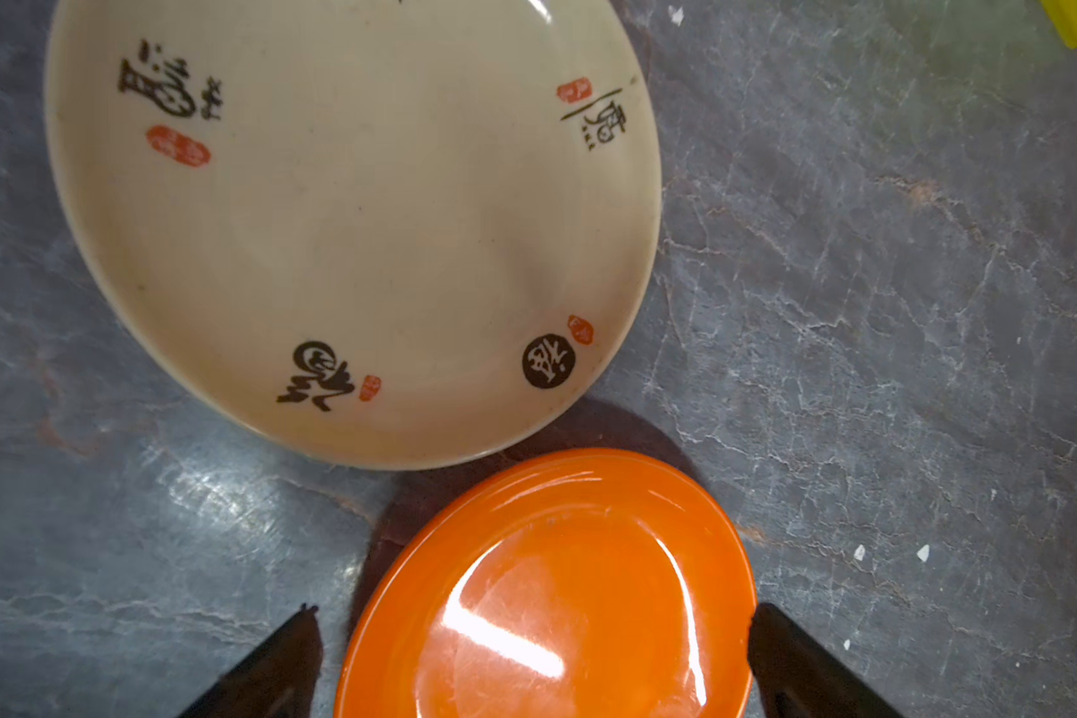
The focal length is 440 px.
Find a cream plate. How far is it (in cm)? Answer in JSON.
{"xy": [351, 220], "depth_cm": 12.5}
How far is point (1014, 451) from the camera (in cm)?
24.4
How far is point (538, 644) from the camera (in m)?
0.16
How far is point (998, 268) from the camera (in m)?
0.23
